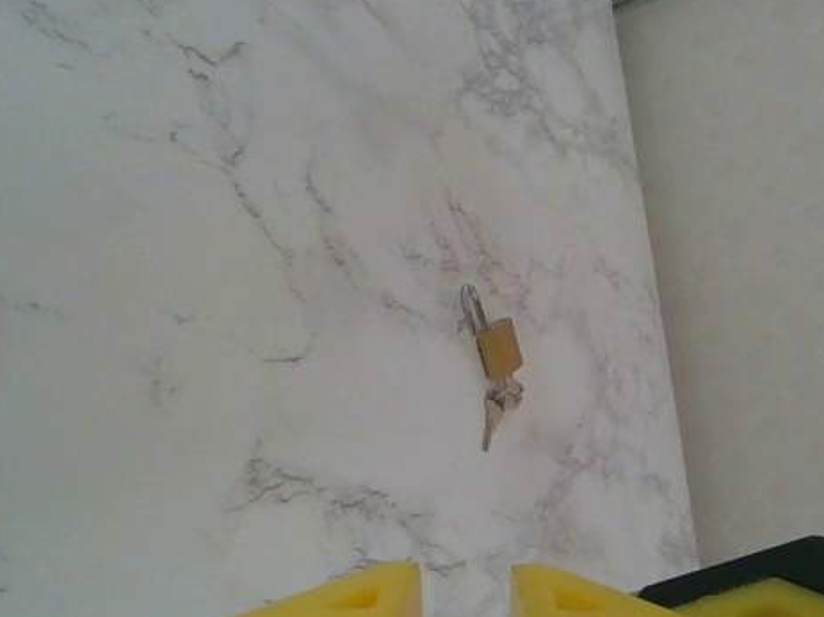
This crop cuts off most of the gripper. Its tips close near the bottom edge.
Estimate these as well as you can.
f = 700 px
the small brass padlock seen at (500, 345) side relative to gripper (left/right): right
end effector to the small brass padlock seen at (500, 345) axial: 231 millimeters
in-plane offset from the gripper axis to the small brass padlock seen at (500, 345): right 14 millimeters, then down 76 millimeters
